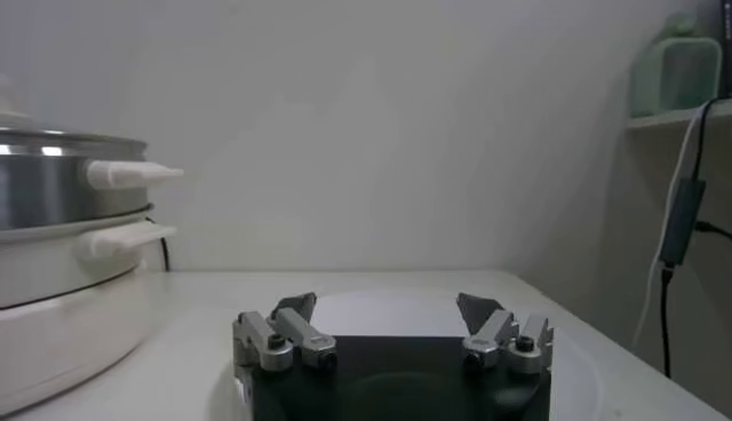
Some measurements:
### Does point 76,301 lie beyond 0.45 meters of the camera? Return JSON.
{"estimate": false}

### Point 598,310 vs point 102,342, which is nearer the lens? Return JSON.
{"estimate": "point 102,342"}

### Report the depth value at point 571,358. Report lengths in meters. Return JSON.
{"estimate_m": 0.333}

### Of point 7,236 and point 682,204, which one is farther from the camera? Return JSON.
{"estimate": "point 682,204"}

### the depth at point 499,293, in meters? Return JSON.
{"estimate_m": 0.594}

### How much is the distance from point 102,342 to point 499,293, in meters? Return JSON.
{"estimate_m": 0.518}

